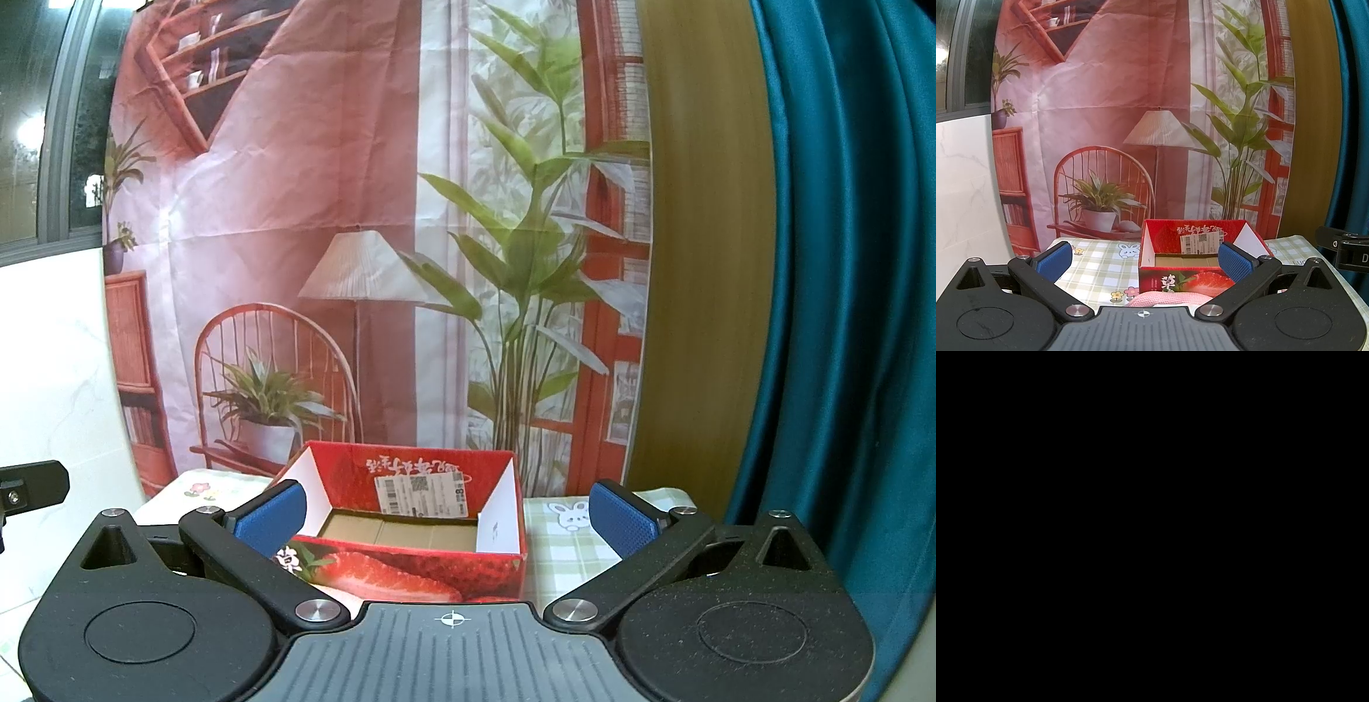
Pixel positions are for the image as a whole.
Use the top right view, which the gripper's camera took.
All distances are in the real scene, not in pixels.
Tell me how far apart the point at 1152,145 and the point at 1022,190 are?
1.958 ft

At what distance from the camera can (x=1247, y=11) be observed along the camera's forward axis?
604 millimetres

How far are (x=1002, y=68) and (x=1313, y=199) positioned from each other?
1.422 meters

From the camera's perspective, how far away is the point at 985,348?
31 millimetres

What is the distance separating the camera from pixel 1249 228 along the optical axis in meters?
0.585

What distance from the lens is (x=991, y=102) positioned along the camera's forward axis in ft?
2.590

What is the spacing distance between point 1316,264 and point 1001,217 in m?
1.299

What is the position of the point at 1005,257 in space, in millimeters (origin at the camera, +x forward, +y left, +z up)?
(1022, 834, -452)

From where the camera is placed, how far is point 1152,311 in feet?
0.189

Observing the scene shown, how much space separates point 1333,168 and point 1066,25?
119.5cm

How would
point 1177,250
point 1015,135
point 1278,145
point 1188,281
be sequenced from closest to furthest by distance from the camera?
point 1188,281 < point 1177,250 < point 1278,145 < point 1015,135

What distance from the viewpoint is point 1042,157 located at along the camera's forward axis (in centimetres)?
82.6

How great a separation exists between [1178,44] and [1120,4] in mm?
267

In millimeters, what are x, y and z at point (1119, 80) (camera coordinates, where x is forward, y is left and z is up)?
(724, 109, 329)

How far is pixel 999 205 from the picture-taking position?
99.9 cm

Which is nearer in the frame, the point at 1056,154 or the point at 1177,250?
the point at 1177,250

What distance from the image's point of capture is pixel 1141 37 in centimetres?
67.7

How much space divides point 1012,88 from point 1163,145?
2.228 ft

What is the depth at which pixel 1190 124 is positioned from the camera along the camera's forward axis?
0.733 m

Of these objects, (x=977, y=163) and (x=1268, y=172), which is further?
(x=977, y=163)

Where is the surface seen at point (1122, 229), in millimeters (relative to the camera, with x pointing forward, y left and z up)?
(856, 118, -207)

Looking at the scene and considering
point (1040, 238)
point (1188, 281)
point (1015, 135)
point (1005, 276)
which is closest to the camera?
point (1005, 276)

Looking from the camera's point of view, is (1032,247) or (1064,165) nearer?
(1064,165)
